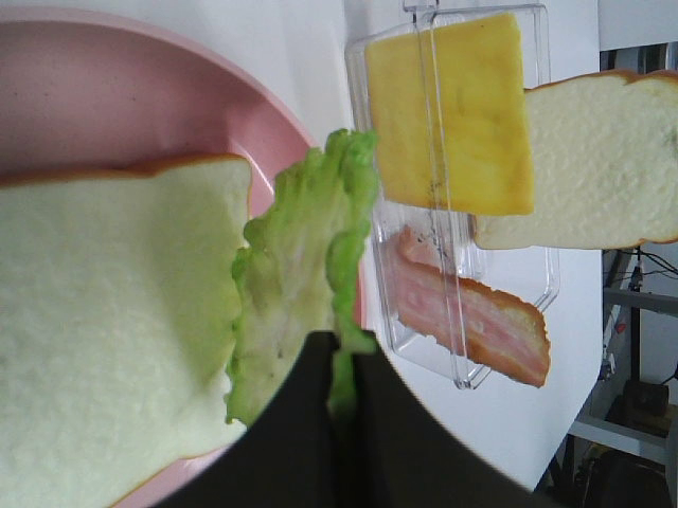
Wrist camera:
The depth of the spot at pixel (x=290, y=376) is 9.5 cm.
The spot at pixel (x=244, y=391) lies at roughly 15.8 cm from the camera.
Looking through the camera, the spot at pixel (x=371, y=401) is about 8.6 cm away.
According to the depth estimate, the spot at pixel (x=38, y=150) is 14.9 cm from the camera.
